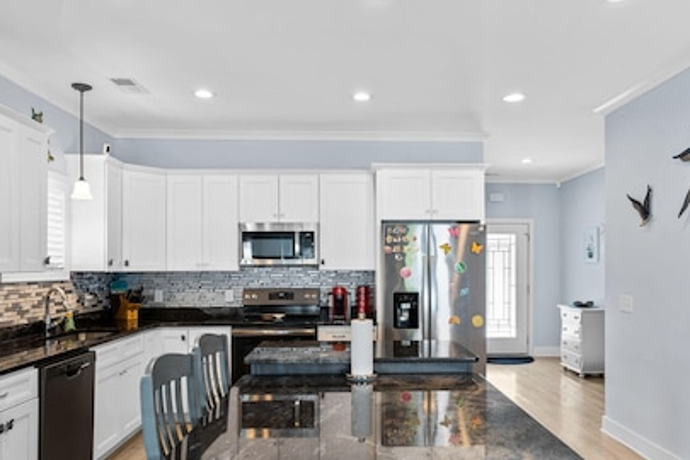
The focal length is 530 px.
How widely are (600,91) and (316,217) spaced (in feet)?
8.60

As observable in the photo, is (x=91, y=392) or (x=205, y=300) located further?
(x=205, y=300)

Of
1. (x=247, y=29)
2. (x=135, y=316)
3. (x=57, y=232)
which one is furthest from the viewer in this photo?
(x=135, y=316)

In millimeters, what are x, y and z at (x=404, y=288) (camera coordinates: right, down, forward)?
(548, 542, 4777)

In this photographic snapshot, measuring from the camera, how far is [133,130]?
5.28 metres

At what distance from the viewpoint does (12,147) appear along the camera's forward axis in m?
3.05

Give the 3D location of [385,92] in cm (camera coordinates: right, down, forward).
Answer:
(32, -105, 414)

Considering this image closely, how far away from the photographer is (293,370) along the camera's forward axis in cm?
261

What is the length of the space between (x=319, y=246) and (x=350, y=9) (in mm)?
2575

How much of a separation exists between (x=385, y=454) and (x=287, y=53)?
8.79 ft

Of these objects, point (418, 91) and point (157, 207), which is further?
point (157, 207)

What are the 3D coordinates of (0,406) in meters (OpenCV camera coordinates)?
(-1.65, 0.85, 2.56)

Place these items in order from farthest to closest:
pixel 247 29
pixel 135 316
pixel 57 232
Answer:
pixel 135 316
pixel 57 232
pixel 247 29

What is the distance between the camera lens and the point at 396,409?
194 centimetres

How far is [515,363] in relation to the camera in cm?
724

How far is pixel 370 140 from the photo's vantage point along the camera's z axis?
5.34m

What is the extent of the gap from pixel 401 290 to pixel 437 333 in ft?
1.68

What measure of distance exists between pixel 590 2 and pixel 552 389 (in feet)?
14.5

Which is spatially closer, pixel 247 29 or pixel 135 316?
pixel 247 29

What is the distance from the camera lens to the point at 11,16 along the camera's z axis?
2.98 meters

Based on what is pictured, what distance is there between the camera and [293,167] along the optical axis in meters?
5.31

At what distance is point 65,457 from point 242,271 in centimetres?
243

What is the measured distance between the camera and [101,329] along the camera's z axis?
4232 millimetres
